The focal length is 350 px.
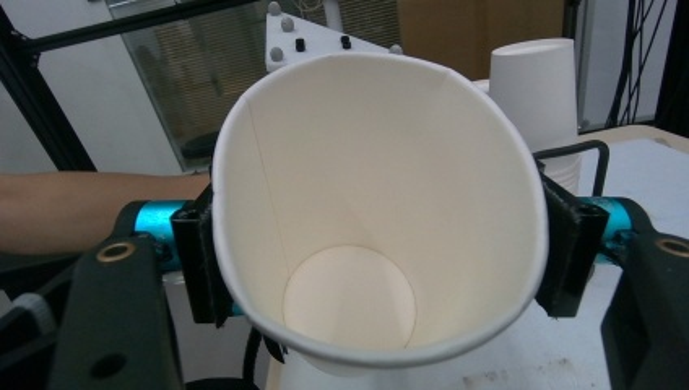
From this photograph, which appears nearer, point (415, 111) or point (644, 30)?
point (415, 111)

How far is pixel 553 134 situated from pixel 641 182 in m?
0.248

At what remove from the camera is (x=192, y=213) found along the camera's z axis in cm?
7.8

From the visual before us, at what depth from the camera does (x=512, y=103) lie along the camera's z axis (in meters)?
0.255

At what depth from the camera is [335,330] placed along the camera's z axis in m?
0.132

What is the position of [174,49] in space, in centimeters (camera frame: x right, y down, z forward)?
(-93.6, -81.2, 194.6)

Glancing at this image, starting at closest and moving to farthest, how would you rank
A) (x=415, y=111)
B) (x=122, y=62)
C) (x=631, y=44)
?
(x=415, y=111)
(x=631, y=44)
(x=122, y=62)

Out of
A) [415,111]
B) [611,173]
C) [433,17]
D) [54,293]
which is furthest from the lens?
[433,17]

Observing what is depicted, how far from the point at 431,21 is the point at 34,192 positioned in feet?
4.722

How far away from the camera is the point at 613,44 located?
1714 millimetres

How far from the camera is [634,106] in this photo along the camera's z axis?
1.057 m

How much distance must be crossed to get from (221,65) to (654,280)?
2226 mm

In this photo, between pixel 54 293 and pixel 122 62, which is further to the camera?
pixel 122 62

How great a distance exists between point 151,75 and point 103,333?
2331 millimetres

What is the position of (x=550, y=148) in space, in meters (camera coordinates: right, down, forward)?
(0.152, -0.035, 0.257)

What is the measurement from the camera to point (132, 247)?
0.232 feet

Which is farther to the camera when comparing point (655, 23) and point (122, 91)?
point (122, 91)

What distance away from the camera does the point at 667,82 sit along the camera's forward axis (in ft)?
3.708

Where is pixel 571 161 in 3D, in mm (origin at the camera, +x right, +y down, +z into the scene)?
(170, -25, 262)

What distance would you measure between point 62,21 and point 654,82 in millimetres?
2592

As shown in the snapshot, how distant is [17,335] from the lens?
6.3 cm

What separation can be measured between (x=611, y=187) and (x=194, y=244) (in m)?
0.481

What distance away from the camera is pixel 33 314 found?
6.5 centimetres
